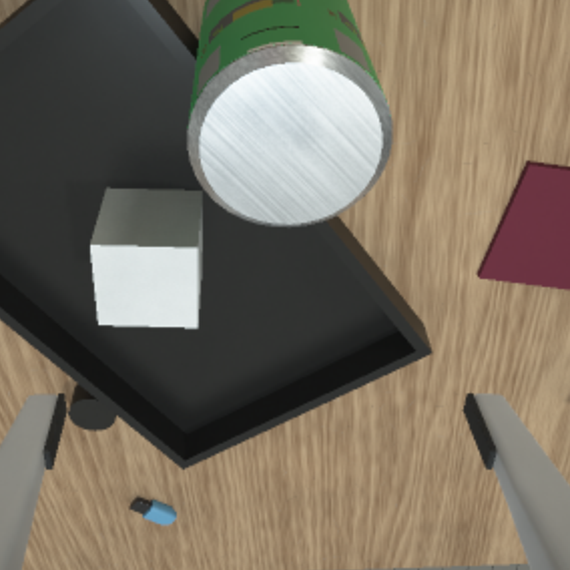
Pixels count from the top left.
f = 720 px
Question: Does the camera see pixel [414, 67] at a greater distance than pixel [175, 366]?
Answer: no

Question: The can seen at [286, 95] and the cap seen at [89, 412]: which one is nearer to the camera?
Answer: the can

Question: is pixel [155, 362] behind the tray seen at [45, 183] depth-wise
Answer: yes

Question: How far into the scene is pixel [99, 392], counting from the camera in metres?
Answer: 0.435 metres

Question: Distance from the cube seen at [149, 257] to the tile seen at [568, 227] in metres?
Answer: 0.225 metres

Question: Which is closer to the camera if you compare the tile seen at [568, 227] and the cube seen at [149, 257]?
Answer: the cube

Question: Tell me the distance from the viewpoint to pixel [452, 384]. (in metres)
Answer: 0.479 metres

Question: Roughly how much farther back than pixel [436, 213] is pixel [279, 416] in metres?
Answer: 0.062 metres

